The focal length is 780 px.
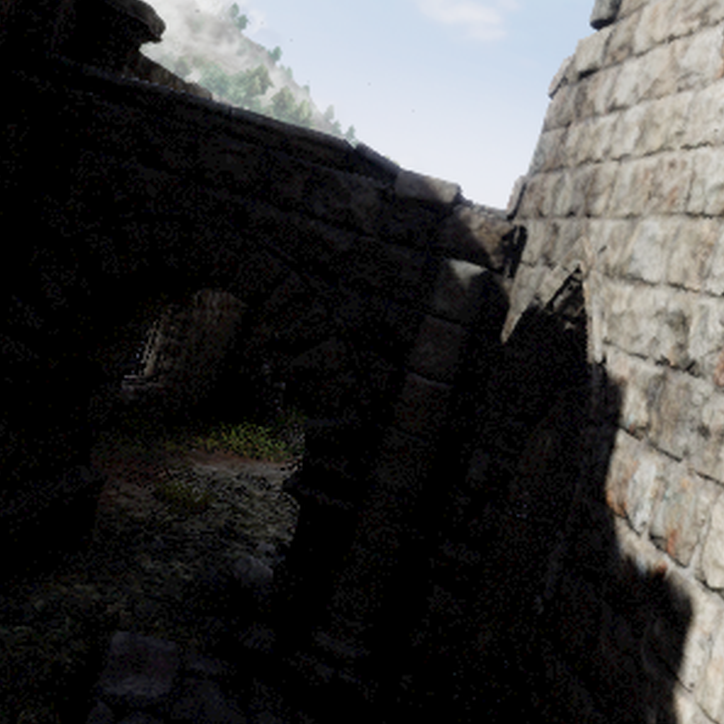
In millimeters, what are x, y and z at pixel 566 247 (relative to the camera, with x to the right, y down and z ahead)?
(1564, -900, 5735)

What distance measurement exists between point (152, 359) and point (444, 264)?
11.2m

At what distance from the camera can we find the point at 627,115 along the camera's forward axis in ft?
17.3

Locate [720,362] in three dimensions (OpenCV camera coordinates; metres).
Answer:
(1.71, -0.02, 3.61)

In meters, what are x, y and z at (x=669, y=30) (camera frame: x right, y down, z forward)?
(2.11, -2.29, 4.97)

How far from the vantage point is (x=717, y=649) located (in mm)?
3213

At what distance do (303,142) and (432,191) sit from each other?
126 centimetres

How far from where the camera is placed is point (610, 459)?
4.38m

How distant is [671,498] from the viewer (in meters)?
3.74

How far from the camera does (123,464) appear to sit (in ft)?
43.5

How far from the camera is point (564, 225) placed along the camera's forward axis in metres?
5.89

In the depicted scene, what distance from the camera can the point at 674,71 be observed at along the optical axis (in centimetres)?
476

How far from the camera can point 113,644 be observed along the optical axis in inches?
267

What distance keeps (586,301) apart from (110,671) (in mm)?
4548

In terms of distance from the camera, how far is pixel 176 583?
30.2 feet
